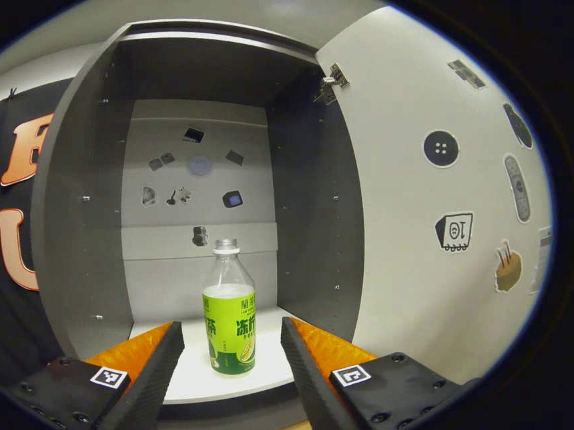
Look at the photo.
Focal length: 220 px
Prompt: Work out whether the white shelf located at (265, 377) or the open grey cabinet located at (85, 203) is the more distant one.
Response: That's the white shelf.

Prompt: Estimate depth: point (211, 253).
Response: 0.416 meters from the camera.

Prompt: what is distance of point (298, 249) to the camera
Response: Looks like 0.428 meters.

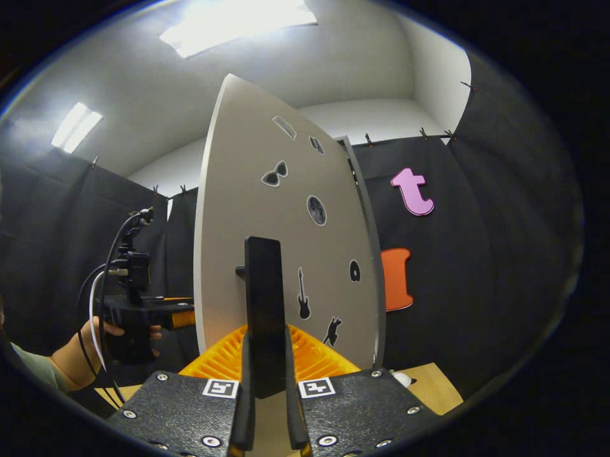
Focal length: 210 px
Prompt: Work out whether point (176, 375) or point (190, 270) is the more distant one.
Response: That's point (190, 270).

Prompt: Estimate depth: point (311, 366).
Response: 0.085 meters from the camera.

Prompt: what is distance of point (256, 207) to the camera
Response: Looks like 0.169 meters.

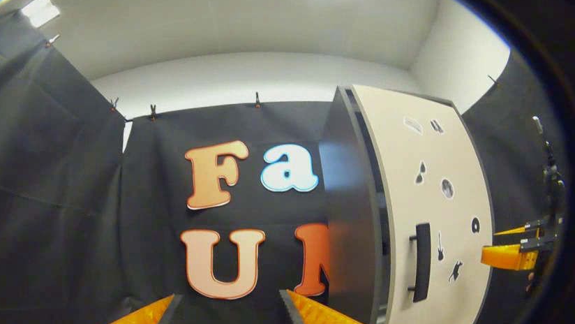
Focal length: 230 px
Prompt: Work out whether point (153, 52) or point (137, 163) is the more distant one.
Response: That's point (153, 52).

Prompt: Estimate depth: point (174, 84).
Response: 1.656 meters from the camera.

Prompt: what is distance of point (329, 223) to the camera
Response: Looks like 0.680 meters.

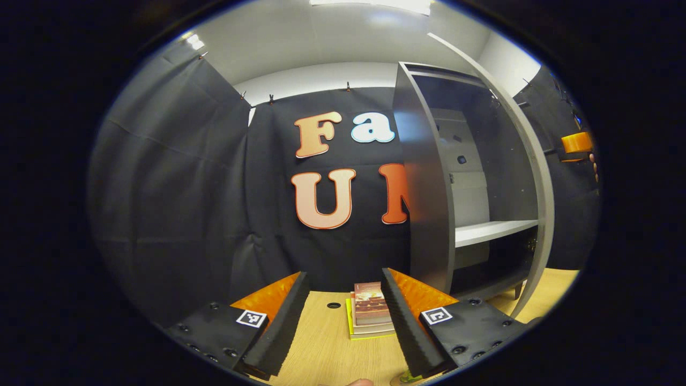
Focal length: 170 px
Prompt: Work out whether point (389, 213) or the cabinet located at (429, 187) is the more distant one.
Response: That's point (389, 213).

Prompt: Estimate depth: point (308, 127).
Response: 0.862 meters from the camera.

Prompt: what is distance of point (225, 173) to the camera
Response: Looks like 0.674 meters.

